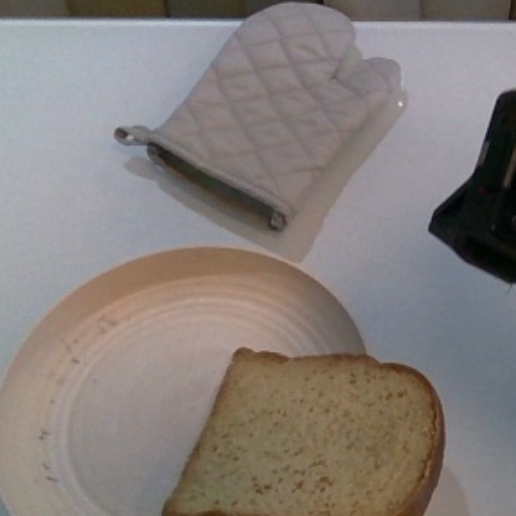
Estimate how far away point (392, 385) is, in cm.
39.1
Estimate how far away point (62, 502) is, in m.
0.40
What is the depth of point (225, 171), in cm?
54.5
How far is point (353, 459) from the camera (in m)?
0.37
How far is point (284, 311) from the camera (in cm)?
48.9
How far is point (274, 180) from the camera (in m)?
0.53
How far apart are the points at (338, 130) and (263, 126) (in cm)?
6.2
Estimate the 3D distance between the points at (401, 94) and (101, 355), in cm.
33.8
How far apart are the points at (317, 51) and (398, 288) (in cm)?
26.3
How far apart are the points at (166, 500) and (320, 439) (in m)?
0.09
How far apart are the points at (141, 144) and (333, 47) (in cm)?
20.5
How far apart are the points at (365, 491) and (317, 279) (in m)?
0.18
